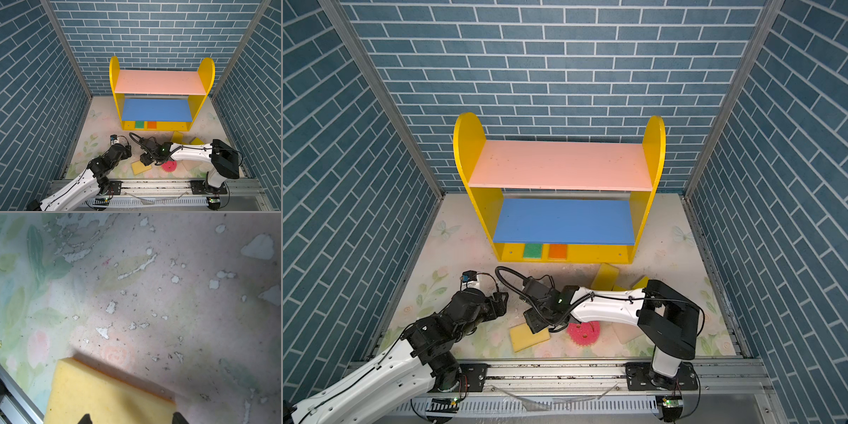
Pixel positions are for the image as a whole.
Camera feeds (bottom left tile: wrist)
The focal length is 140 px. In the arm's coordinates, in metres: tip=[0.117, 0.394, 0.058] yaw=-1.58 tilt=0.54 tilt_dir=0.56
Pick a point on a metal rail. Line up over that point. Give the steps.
Metal rail: at (15, 404)
Where the gripper would land: (138, 403)
Error right in the image ≈ -0.169 m
Error up in the image ≈ -0.031 m
Image right, in the arm's axes = (cos(yaw), sin(yaw)) = (cos(-1.58), sin(-1.58)) = (-0.009, -1.000)
Image up, in the arm's axes = (-sin(yaw), cos(yaw)) = (1.000, -0.009)
Move = error right × image right + error up × image up = -0.169 × (-0.009, -1.000) + (-0.031) × (1.000, -0.009) = (-0.029, 0.169) m
Goal = tip + move = (0.117, 0.394) + (-0.029, 0.169) = (0.088, 0.563) m
Length of the move = √((-0.029)² + 0.169²) = 0.171 m
Lined up before the move (within 0.02 m)? 0.171 ≥ 0.02, so no
